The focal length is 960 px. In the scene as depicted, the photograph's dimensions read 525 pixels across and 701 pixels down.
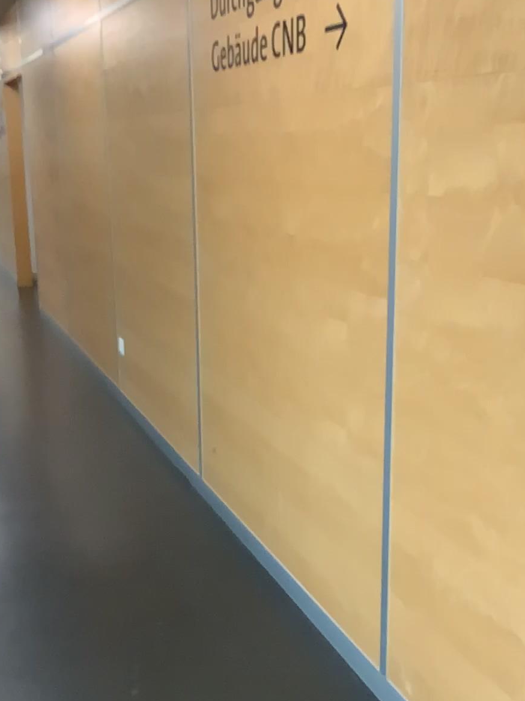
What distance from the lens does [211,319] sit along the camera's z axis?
3.70 metres

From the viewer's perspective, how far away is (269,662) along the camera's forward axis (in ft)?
8.90

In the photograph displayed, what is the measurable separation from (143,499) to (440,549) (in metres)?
2.04

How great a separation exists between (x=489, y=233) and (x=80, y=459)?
296 cm

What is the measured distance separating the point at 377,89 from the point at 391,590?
123 cm

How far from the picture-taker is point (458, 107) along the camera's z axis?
1978 millimetres

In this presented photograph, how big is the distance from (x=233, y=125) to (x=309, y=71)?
0.65m

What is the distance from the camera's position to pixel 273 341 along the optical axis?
121 inches

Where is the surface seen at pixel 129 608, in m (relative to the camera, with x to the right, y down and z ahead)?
(-0.42, 0.82, 3.05)

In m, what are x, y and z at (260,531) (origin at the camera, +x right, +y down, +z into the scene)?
(-0.01, 0.64, 3.39)

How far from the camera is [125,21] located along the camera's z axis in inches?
180

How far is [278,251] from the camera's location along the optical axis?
2.99 m

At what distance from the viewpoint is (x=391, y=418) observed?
236cm

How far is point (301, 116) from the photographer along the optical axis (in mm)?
2737

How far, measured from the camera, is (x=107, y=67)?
195 inches

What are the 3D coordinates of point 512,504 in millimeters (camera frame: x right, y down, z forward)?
(492, 302, 1903)
